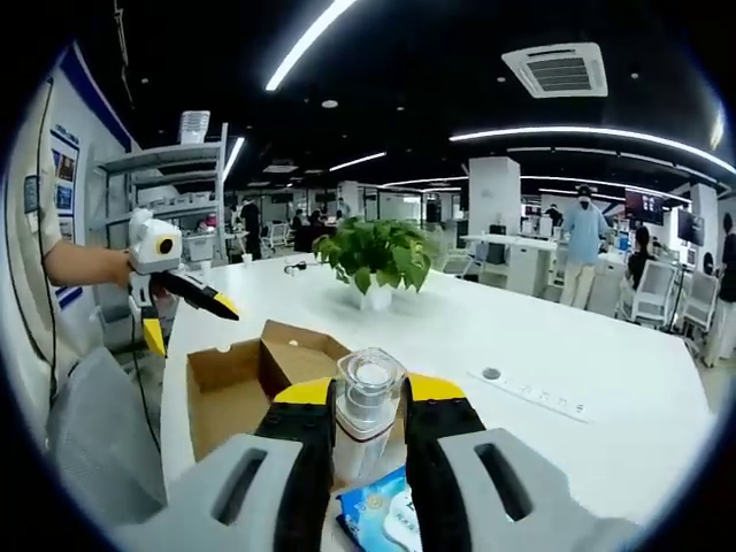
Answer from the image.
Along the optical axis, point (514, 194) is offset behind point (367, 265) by 4.11 meters.
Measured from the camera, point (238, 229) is 5.40 meters away.
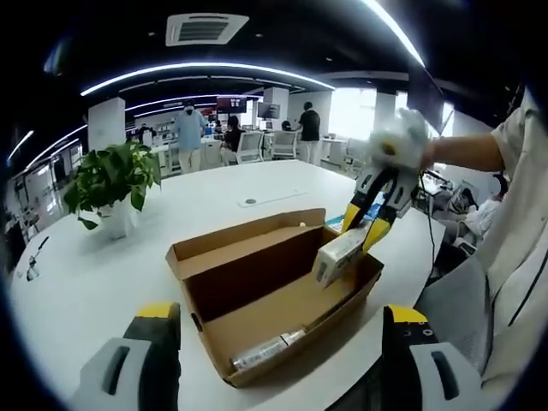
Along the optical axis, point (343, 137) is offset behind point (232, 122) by 2.06 meters.
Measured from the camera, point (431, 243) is 0.48 meters away.
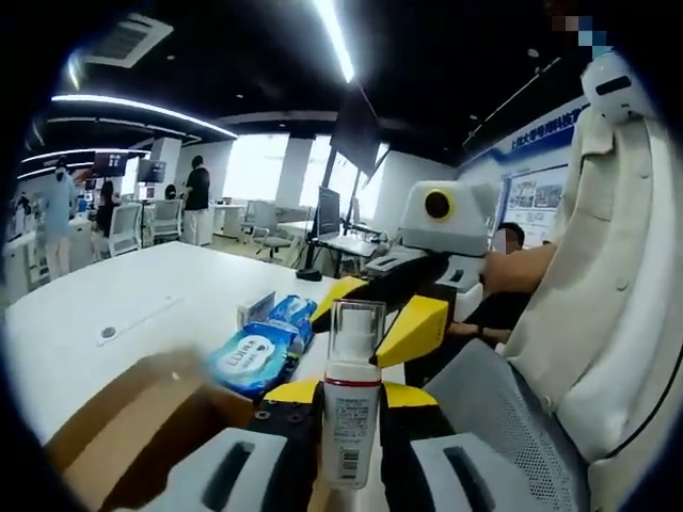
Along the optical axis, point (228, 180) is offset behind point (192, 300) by 3.76 meters.
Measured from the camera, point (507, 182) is 1.88 meters away.
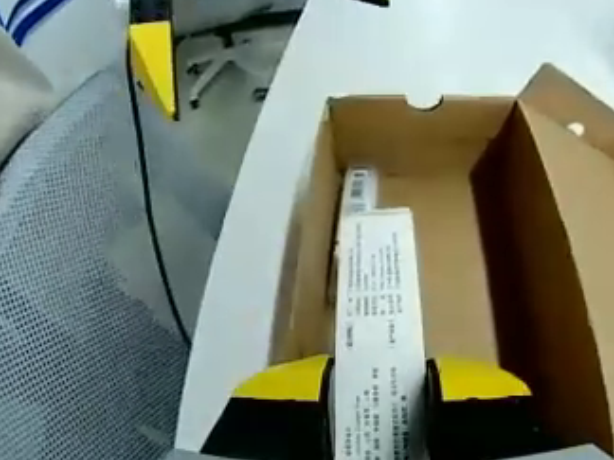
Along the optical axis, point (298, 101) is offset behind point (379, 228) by 0.30 meters.
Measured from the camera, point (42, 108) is 0.24 meters away.
